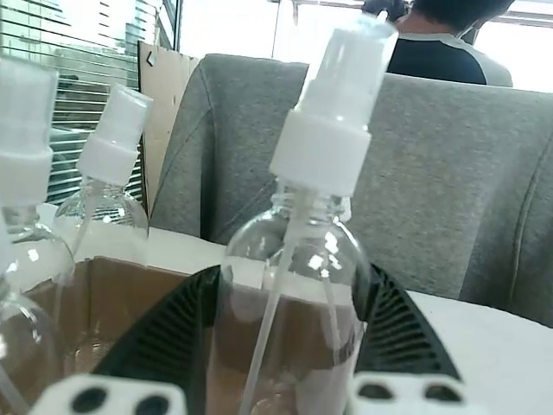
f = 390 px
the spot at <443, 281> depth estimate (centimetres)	36.7
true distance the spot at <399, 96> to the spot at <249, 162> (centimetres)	16.3
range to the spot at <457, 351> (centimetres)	27.8
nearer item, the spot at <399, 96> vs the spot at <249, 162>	spot at <399, 96>
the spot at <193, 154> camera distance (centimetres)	44.1
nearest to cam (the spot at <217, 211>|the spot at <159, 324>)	spot at <159, 324>
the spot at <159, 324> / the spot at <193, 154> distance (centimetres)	36.4
